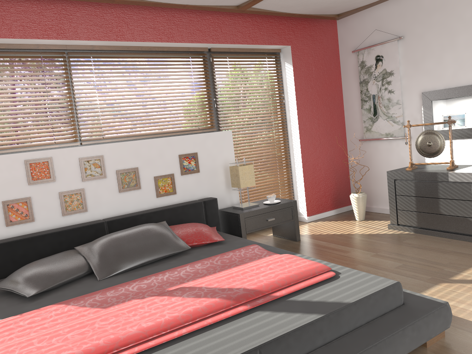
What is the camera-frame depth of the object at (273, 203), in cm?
416.0
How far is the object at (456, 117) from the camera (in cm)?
420.7
